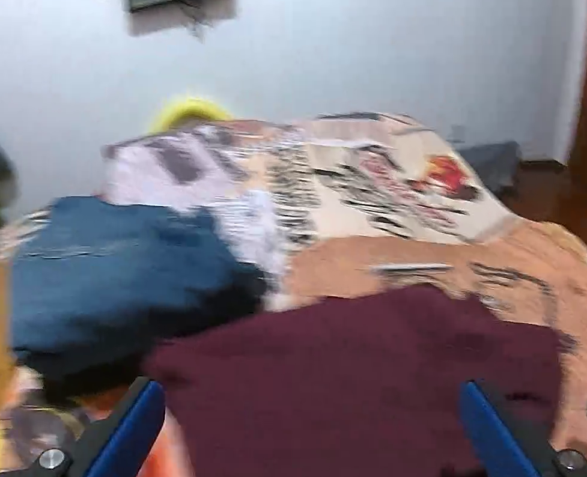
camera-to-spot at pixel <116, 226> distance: 40.8 cm
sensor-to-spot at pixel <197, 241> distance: 35.0 cm
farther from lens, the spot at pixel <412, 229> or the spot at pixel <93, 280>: the spot at pixel <412, 229>
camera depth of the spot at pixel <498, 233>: 53.7 cm
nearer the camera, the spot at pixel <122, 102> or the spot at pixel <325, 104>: the spot at pixel <122, 102>
